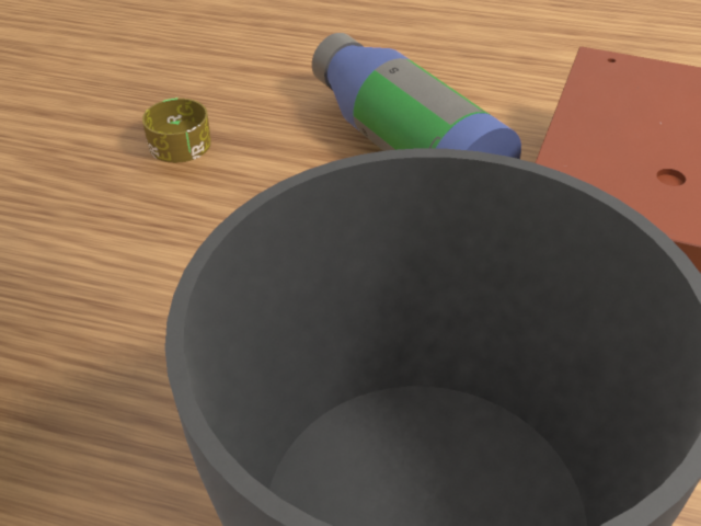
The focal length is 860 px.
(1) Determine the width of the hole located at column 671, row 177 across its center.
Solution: 0.012m
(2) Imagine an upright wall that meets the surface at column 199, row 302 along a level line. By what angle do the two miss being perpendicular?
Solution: 88 degrees
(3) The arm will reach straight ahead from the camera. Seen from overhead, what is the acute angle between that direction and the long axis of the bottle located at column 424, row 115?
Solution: 34 degrees
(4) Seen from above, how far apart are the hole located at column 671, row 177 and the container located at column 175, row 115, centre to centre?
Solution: 0.247m
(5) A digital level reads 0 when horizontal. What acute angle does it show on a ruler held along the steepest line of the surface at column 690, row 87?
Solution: 0 degrees
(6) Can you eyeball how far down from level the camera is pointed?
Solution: 43 degrees
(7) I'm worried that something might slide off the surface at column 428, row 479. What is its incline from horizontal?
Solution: 0 degrees
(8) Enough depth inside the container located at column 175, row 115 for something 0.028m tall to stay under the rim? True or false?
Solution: false
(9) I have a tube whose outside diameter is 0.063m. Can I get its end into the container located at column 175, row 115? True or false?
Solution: false
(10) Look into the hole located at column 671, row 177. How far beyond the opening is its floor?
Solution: 0.003m
